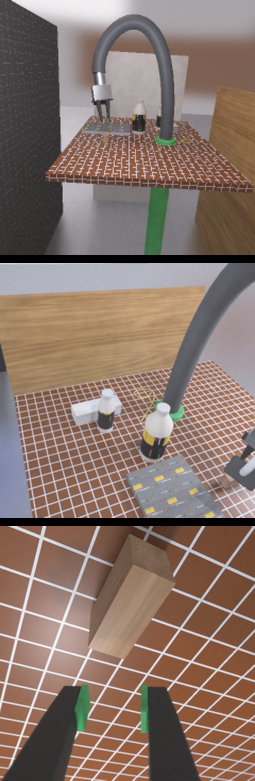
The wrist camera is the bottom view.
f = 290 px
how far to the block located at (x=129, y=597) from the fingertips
5.4 centimetres
